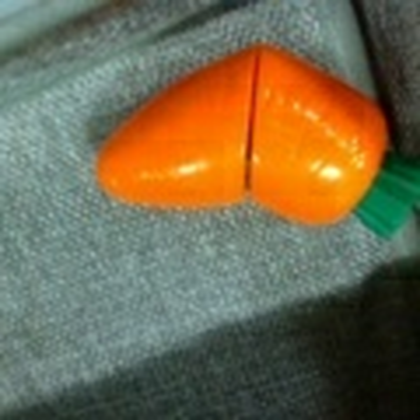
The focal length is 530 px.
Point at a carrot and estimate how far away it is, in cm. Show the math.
Pixel: (309, 145)
Opposite edges: (132, 116), (386, 147)
Span in pixels = sqrt((386 - 132)^2 + (147 - 116)^2) = 256 px
Physical span: about 5.8 cm
Distance from the camera = focal length * physical span / span in pixels = 530 * 5.8 / 256 = 12.0 cm
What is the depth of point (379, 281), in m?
0.161
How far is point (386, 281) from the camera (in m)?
0.161
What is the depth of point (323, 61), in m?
0.138
